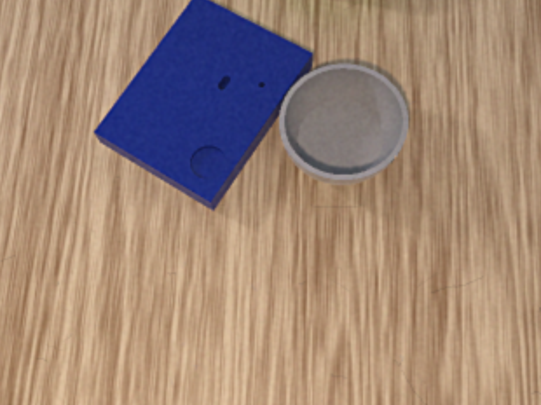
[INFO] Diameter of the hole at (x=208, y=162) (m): 0.025
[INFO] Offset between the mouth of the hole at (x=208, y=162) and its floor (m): 0.004
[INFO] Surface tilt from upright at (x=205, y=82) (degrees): 90
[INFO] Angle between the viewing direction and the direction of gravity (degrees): 19
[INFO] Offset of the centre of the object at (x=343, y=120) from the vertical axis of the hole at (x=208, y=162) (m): 0.091
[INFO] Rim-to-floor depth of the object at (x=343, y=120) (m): 0.029
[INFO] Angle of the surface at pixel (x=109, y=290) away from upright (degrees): 90
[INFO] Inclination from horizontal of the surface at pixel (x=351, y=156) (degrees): 0
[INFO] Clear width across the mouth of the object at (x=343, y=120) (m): 0.075
